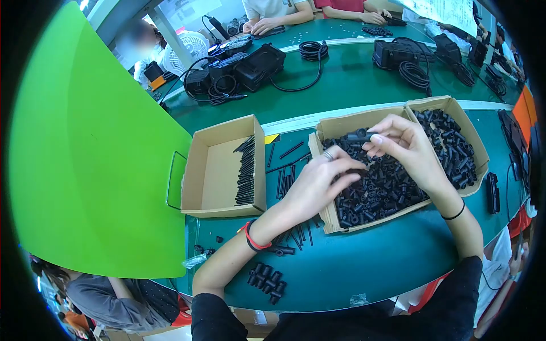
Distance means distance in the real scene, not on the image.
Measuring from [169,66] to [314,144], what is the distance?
2.660 feet

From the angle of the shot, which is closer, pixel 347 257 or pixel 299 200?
pixel 299 200

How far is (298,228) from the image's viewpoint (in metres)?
0.312

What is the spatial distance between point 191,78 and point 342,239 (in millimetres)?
759

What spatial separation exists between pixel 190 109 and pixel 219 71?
0.385 m

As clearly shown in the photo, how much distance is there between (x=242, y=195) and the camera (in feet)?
1.228

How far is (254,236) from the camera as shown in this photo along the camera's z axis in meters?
0.241

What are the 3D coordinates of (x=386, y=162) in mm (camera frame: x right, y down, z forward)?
(222, -7, 303)

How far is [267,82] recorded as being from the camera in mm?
565

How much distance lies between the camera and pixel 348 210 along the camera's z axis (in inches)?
11.11

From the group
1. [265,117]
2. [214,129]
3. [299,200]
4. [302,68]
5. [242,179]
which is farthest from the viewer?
[265,117]

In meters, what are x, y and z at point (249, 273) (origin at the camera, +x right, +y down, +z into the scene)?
(-0.052, 0.205, 0.284)

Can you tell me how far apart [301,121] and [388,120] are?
0.803 ft

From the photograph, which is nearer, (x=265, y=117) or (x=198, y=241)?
(x=198, y=241)

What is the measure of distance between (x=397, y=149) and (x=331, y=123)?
0.165 meters

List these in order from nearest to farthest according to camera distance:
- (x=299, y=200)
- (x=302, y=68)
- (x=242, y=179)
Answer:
(x=299, y=200), (x=242, y=179), (x=302, y=68)

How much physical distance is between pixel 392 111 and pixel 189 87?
707 millimetres

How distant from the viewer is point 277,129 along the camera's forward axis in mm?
427

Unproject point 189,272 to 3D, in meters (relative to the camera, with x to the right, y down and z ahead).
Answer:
(-0.212, 0.258, 0.326)

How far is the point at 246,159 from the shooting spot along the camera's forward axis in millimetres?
409

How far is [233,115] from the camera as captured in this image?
2.085ft

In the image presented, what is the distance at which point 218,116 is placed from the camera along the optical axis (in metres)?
0.657
